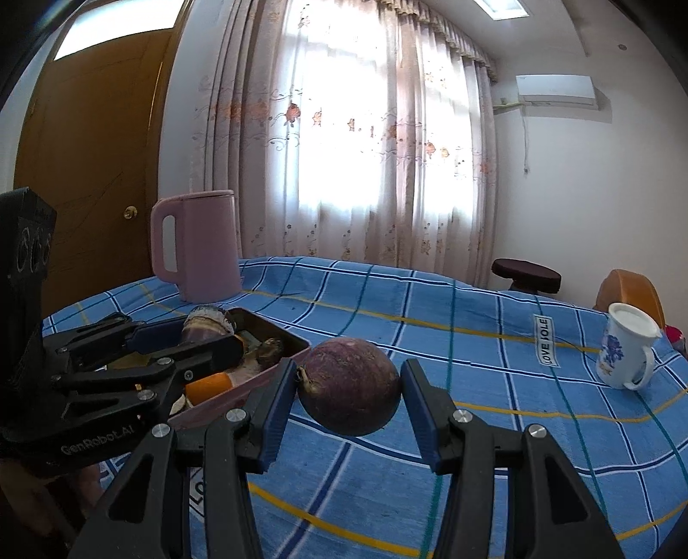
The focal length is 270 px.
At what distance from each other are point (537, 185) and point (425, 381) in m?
2.60

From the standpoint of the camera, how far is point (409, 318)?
0.40 m

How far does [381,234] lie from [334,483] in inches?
55.50

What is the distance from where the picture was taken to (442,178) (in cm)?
166.7

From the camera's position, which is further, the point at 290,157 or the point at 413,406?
the point at 290,157

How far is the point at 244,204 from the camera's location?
1.03 m

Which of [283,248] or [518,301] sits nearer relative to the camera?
[518,301]

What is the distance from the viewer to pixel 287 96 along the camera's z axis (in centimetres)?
94.5

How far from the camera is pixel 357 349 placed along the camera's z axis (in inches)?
4.44

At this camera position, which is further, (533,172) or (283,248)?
(533,172)

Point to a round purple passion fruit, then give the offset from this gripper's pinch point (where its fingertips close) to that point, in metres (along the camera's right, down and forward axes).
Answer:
(349, 386), offset (0.000, 0.000, -0.028)

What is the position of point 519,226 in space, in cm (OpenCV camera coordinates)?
(160.1, -64.7, 201.3)

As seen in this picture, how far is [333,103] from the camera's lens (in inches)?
42.12

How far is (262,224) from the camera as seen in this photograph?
1.07m

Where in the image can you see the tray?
(297, 344)

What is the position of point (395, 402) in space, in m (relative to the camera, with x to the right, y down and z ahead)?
(0.021, 0.047, 0.108)

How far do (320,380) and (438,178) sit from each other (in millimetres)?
1870

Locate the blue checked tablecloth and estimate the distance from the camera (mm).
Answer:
(473, 344), 334 mm

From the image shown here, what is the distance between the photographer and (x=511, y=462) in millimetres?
59

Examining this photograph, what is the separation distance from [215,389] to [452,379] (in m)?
0.24
